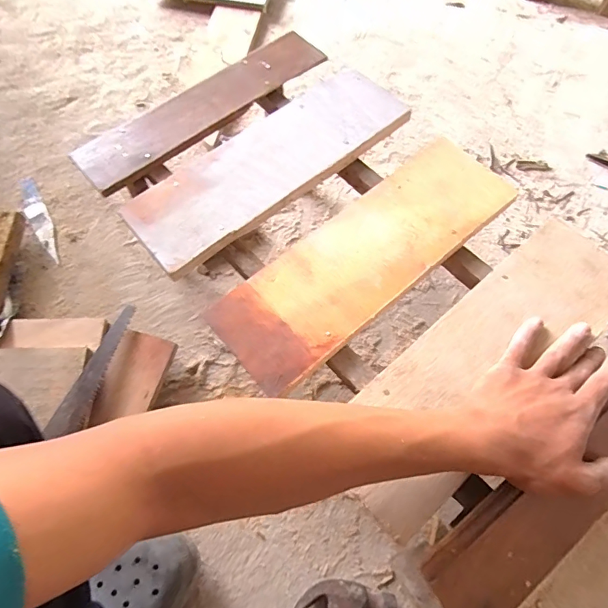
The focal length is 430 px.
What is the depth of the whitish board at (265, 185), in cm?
51.0
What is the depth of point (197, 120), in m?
0.554
